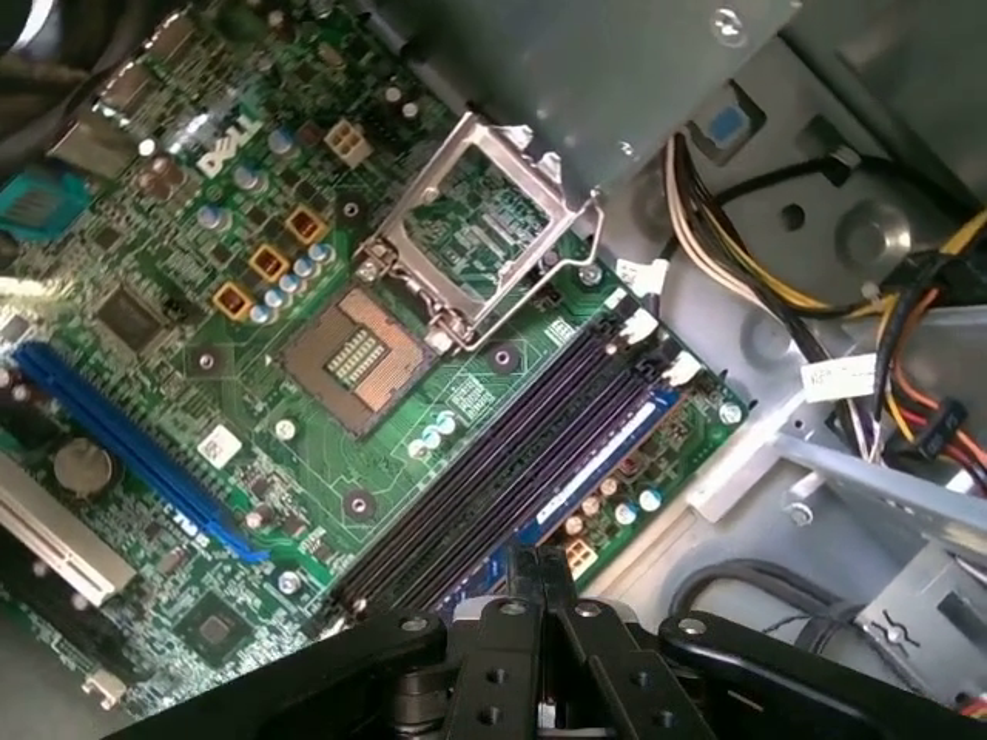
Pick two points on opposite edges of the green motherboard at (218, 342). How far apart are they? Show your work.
True size ~ 15.5 cm
Edge pixels: (80, 220), (405, 509)
Apparent size = sqrt((405 - 80)**2 + (509 - 220)**2) = 435 px
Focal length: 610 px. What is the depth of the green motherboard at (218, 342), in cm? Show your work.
Depth = focal length * true size / apparent size = 610 * 15.5 / 435 = 21.7 cm
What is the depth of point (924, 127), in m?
0.208
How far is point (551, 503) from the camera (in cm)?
20.1
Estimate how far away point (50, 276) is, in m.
0.214
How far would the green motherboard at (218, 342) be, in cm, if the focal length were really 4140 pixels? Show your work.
Depth = focal length * true size / apparent size = 4140 * 15.5 / 435 = 147.5 cm
